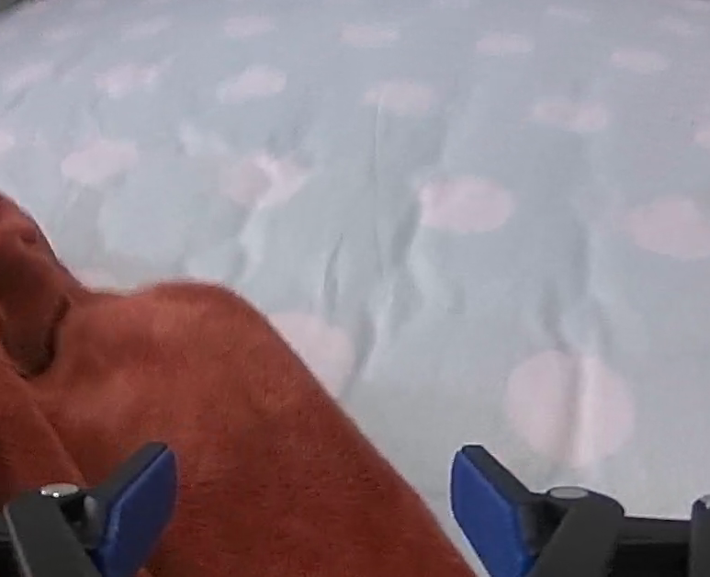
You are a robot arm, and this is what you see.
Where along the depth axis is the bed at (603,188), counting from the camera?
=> Around 47.4 centimeters.
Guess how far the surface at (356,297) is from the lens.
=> Around 39.1 centimeters.
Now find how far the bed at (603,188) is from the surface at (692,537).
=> Around 43.1 centimeters.
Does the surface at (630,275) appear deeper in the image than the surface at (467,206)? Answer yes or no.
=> No.
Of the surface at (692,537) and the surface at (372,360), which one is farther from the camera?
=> The surface at (372,360).
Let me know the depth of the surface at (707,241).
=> Around 42.0 centimeters.
